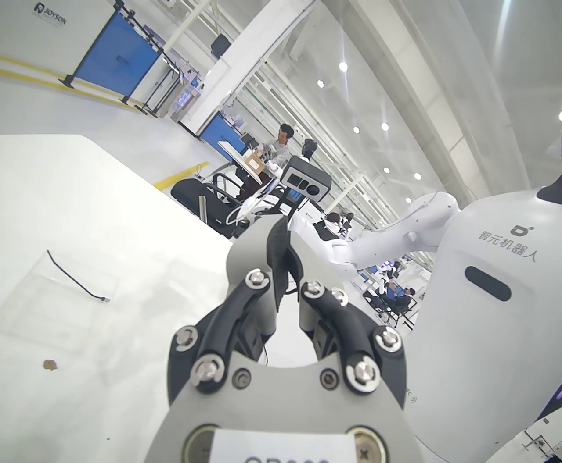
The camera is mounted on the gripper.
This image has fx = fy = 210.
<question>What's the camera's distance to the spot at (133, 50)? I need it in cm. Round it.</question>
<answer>271</answer>
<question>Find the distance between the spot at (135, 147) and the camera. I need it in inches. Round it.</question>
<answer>101</answer>
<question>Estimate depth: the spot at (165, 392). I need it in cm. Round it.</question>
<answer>26</answer>
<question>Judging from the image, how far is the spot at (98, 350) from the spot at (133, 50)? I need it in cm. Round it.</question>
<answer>412</answer>
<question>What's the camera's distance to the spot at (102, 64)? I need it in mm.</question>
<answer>2466</answer>
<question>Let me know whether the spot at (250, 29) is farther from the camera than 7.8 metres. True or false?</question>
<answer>False.</answer>
